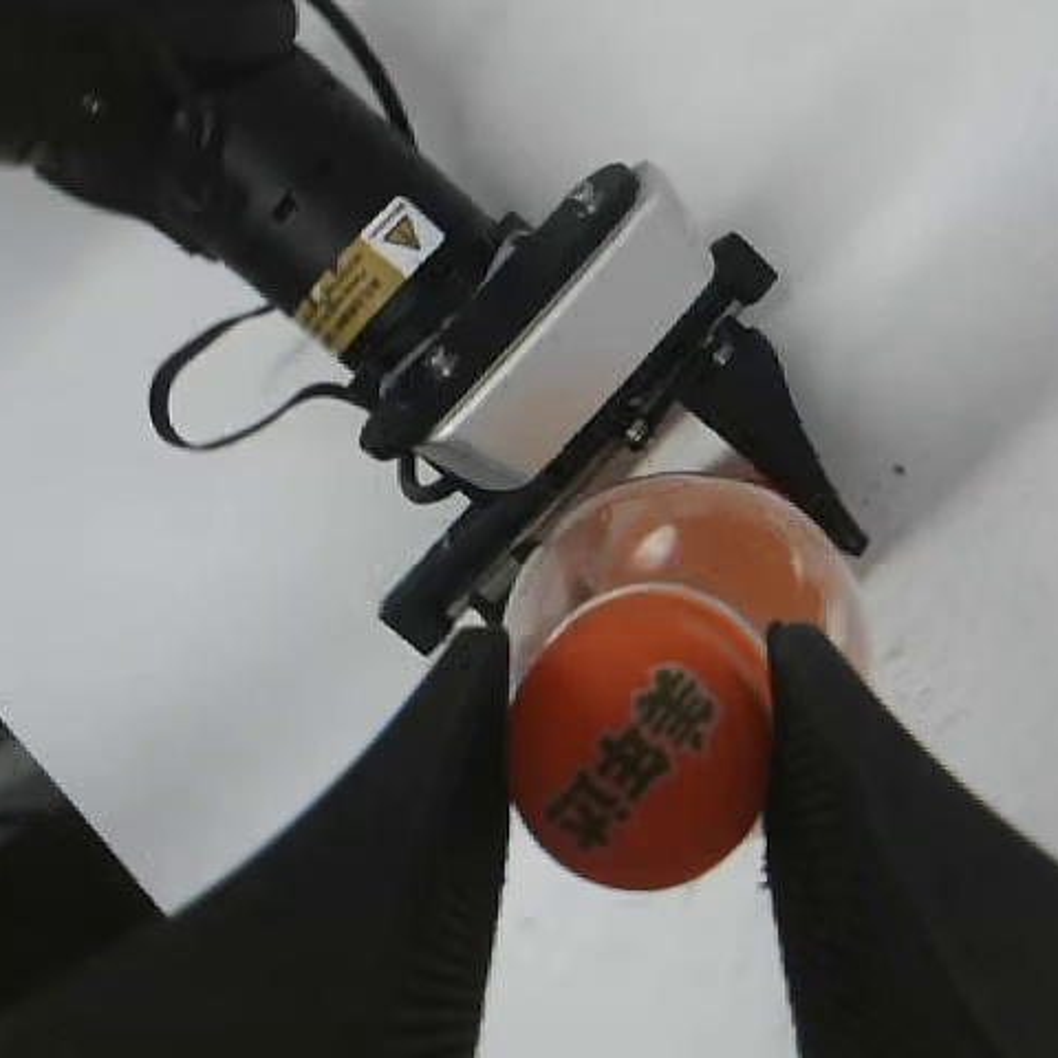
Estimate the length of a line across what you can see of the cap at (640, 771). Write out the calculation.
True span ≈ 3.2 cm
Edges: (640, 583), (640, 889)
Span in the image = 889 − 583 = 306 px
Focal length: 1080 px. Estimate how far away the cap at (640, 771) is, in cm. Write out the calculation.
Distance = focal length × true span / span in the image = 1080 × 3.2 / 306 = 11.3 cm
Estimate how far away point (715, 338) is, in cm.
29.3
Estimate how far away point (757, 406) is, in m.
0.295
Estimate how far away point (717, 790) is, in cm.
11.4
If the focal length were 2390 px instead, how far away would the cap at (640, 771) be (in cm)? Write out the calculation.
Distance = focal length × true span / span in the image = 2390 × 3.2 / 306 = 25.0 cm
